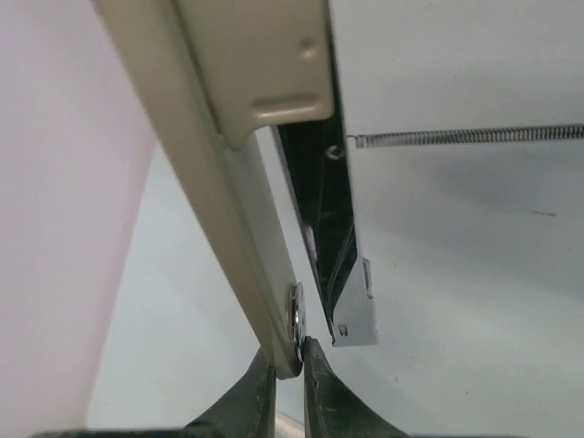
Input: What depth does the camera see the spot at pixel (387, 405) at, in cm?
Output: 21.1 centimeters
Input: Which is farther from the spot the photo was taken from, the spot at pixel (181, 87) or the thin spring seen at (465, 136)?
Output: The thin spring seen at (465, 136)
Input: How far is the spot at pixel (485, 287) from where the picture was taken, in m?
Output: 0.175 meters
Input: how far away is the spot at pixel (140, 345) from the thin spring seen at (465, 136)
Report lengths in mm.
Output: 451 millimeters
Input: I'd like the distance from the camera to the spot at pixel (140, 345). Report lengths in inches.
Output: 18.2 inches
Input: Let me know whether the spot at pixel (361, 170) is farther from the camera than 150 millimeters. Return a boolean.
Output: True
